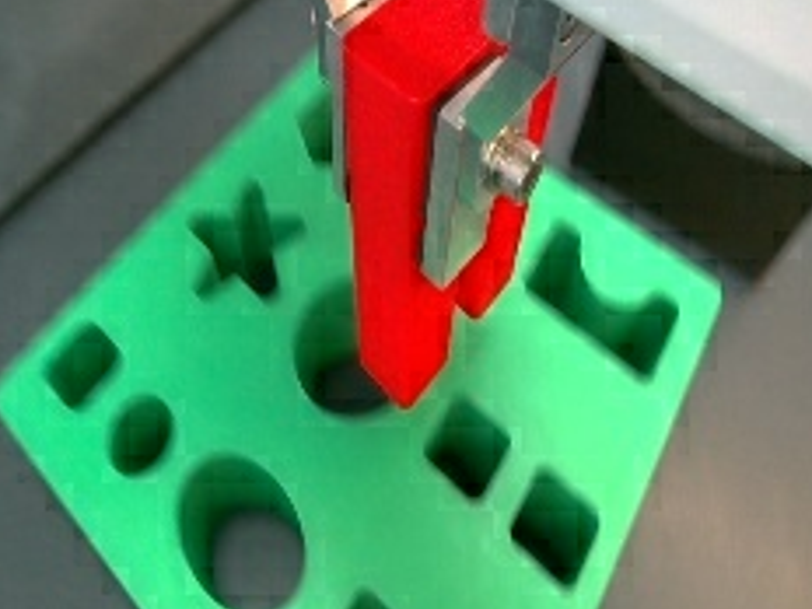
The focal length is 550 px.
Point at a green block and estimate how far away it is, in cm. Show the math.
Location: (481, 526)
Opposite edges: (65, 314), (617, 563)
Size in the image = sqrt((617 - 65)^2 + (563 - 314)^2) = 606 px
True size ≈ 24.2 cm
Depth = focal length * true size / size in the image = 550 * 24.2 / 606 = 22.0 cm
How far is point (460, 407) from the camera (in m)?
0.230
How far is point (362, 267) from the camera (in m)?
0.162
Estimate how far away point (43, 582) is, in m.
0.246
